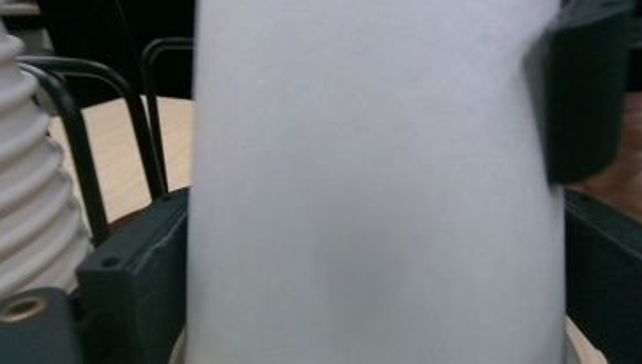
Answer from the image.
Can you see whether point x=6, y=188 or point x=133, y=113 is farther from the camera?
point x=133, y=113
Can you see whether point x=572, y=257 or point x=98, y=182 is farther from the camera?
point x=98, y=182
Depth reading at point x=230, y=265 (inches)?
approx. 2.6 inches
Say the depth of point x=595, y=242. (in inches)
approx. 2.7 inches
Measure how far point x=6, y=188 and point x=230, y=265 are from each other. (in inches)
approx. 3.5 inches
How far does the camera sit from point x=423, y=306 (inches)?
approx. 2.3 inches
How long would a straight line from point x=595, y=242 to point x=133, y=113 be (inches)?
approx. 6.5 inches
